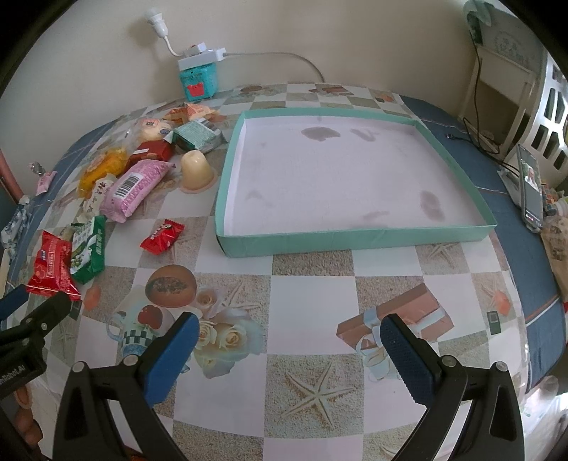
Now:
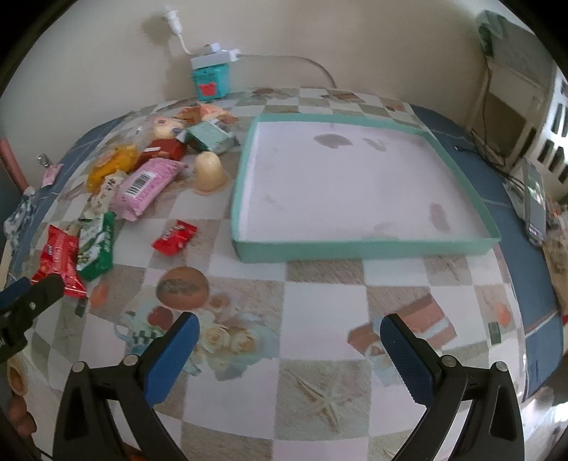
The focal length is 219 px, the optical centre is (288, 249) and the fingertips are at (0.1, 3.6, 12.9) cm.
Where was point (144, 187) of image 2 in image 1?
[133, 189]
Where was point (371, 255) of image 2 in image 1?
[360, 245]
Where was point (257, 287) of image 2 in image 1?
[244, 281]
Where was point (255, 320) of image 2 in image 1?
[241, 315]
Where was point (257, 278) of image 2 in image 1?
[243, 273]
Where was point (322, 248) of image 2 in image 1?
[307, 239]
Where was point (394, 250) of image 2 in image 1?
[384, 239]
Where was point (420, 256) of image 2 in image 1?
[412, 244]
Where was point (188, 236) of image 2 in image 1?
[175, 234]
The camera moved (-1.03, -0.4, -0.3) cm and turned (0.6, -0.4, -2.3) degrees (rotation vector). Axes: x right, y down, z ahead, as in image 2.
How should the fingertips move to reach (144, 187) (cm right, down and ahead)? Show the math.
Same point in image 1: (133, 189)
Lens distortion: too large to triangulate
Depth ≈ 19.5 cm
Right of the camera ≈ -15.7 cm
Down from the camera ≈ -6.8 cm
From the fingertips = (right, down, depth) - fingertips = (-15.7, -6.8, 19.5) - (0.1, 3.6, 12.9) = (-15.8, -10.4, 6.6) cm
Between the fingers? no
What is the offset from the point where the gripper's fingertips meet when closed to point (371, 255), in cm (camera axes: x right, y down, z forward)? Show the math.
Same point in image 1: (360, 245)
Lens distortion: too large to triangulate
Depth ≈ 17.7 cm
Right of the camera ≈ 7.1 cm
Down from the camera ≈ 0.5 cm
From the fingertips = (right, down, depth) - fingertips = (7.1, 0.5, 17.7) - (0.1, 3.6, 12.9) = (7.0, -3.1, 4.8) cm
Between the fingers? no
